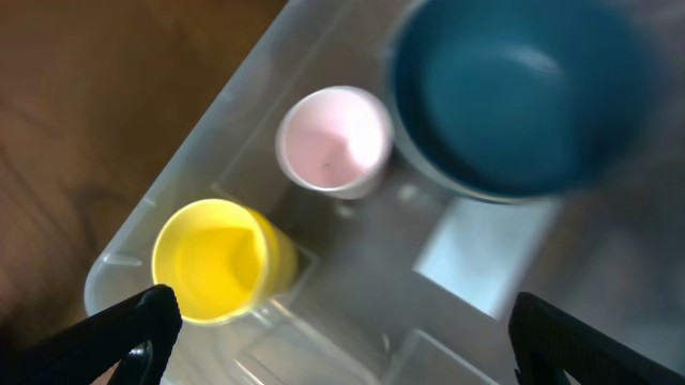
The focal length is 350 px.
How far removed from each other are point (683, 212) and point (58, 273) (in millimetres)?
592

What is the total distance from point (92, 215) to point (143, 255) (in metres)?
0.081

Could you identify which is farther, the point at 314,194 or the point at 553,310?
the point at 314,194

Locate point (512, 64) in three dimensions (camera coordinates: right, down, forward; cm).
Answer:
(14.7, -10.8, 29.4)

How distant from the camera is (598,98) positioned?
246 millimetres

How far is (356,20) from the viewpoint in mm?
375

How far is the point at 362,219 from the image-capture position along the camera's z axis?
0.323 m

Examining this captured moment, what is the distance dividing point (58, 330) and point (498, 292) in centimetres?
42.7

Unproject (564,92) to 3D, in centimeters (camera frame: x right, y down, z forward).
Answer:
(18.0, -7.9, 27.5)

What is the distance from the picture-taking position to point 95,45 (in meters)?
0.429

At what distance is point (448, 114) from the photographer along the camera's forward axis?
11.81 inches

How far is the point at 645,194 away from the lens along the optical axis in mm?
292

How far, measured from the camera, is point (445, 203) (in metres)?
0.312

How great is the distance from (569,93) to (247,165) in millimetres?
293

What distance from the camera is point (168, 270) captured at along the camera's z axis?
224mm

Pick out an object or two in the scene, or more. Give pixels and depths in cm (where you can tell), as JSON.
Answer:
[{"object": "yellow cup", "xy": [214, 260]}, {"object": "white label", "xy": [483, 257], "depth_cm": 29.7}, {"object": "pink cup", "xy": [333, 136]}, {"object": "blue bowl", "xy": [518, 91], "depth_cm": 29.2}]

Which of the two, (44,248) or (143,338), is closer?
(143,338)

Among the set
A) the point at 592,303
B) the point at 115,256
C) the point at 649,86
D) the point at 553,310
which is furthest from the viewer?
the point at 115,256
